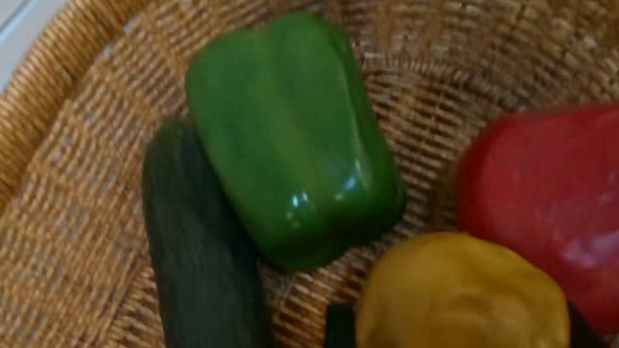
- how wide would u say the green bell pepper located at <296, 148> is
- Approx. 6.3 centimeters.
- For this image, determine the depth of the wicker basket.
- Approx. 30.5 centimeters.
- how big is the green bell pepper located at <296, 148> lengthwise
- Approx. 9.5 centimeters.
